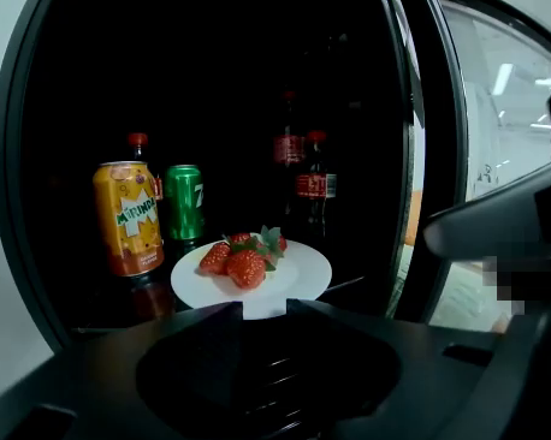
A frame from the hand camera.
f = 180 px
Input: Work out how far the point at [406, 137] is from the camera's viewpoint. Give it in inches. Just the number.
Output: 7.1
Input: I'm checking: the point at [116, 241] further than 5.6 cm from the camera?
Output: Yes
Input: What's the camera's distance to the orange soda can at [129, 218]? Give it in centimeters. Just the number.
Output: 13.1
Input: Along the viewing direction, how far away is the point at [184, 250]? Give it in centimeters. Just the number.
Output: 21.7
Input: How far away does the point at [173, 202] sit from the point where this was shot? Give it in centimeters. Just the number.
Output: 22.9
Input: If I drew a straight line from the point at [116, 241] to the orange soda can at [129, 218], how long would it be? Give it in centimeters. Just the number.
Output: 2.5
